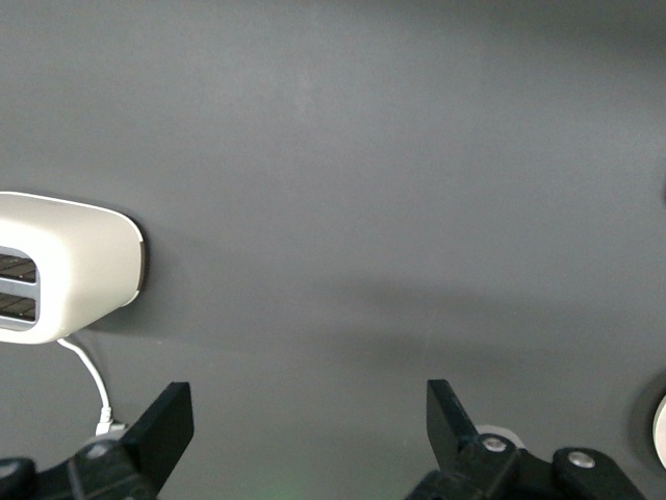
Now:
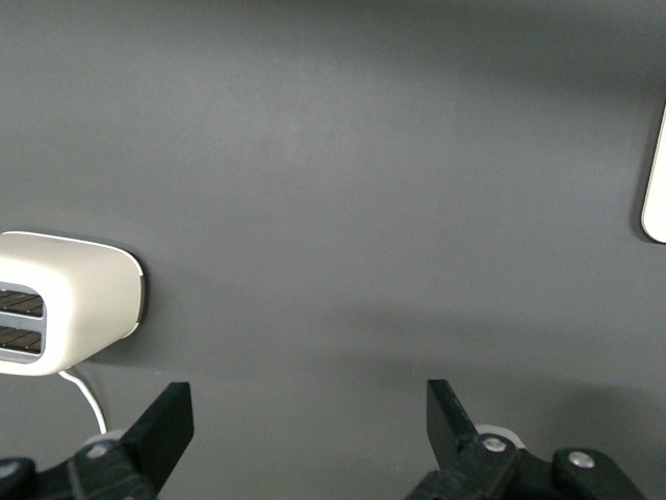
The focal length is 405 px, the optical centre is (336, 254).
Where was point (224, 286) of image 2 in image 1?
[228, 254]
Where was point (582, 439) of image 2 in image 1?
[594, 417]
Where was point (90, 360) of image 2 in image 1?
[88, 328]
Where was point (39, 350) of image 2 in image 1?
[33, 317]
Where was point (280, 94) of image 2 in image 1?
[291, 46]
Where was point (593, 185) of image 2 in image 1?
[626, 154]
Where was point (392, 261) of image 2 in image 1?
[407, 231]
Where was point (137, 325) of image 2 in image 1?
[138, 293]
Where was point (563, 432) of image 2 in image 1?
[575, 410]
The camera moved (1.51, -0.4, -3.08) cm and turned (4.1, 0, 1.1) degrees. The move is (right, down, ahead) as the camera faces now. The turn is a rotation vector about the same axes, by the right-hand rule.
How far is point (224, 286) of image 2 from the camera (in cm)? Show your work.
Same point in image 1: (228, 254)
Lens distortion: small
Without the rotation = (228, 254) rotated by (-4.1, 0, -1.1) degrees = (228, 285)
Parallax in x = 228 - 224 = 4 px, too small to triangulate
Depth by eye: about 58.3 cm
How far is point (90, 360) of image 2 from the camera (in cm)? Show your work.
Same point in image 1: (88, 328)
Lens distortion: small
Without the rotation = (88, 328) rotated by (-4.1, 0, -1.1) degrees = (86, 363)
Parallax in x = 86 - 90 = -4 px, too small to triangulate
Depth by eye: about 61.0 cm
